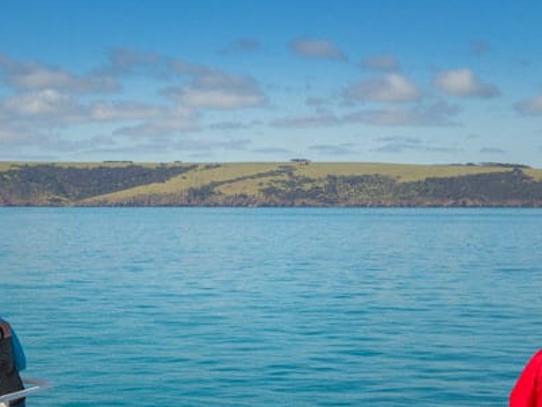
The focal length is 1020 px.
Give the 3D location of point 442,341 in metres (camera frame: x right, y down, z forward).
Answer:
(5.51, 4.45, 33.05)

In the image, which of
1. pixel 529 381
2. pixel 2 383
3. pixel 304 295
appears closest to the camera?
pixel 529 381

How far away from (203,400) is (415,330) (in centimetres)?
1486

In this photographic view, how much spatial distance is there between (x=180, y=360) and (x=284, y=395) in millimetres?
6333

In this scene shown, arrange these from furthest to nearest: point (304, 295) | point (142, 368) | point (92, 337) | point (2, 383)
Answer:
point (304, 295) > point (92, 337) > point (142, 368) > point (2, 383)

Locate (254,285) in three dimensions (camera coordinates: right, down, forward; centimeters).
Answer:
(-87, 443, 5451)

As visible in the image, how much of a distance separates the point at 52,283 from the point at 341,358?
27547mm

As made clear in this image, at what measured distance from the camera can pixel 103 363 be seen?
2823cm

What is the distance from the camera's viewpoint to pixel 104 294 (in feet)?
161

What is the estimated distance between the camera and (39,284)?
5268 cm

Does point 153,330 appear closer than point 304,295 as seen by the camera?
Yes

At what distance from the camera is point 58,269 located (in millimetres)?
62925

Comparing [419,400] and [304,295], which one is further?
[304,295]

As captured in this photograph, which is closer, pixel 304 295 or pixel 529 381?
pixel 529 381

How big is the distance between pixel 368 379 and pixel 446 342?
724 cm

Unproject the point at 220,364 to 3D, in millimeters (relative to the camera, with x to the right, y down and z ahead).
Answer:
(-1399, 4518, 28315)

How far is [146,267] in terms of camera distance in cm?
6735

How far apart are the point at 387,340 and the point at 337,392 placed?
32.2ft

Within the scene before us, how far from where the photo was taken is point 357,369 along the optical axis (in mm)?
27696

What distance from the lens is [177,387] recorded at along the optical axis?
24477mm

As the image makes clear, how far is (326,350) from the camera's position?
103ft

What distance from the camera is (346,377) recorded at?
2644 cm

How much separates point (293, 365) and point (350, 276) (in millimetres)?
34039
